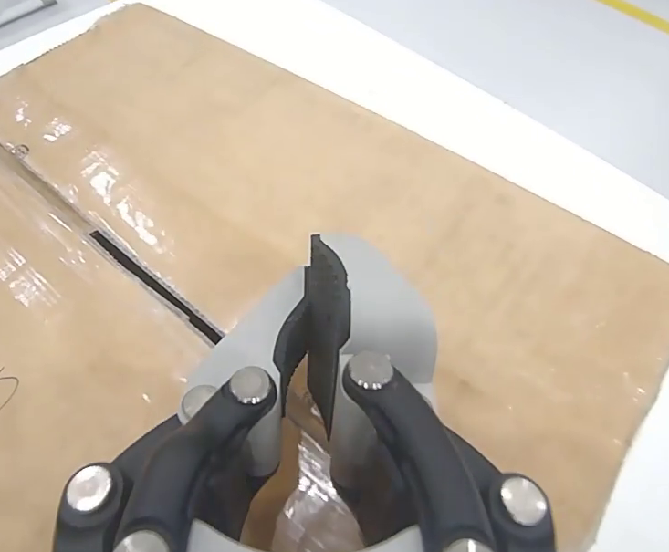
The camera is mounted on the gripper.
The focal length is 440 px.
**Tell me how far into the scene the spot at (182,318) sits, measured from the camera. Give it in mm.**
144 mm

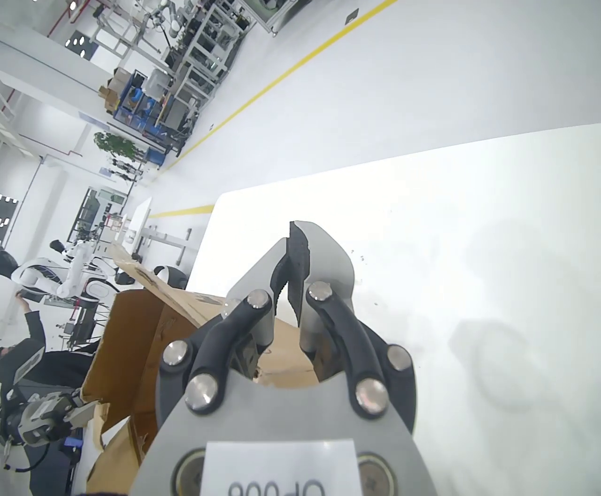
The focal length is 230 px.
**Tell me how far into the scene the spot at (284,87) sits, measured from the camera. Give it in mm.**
2117 mm

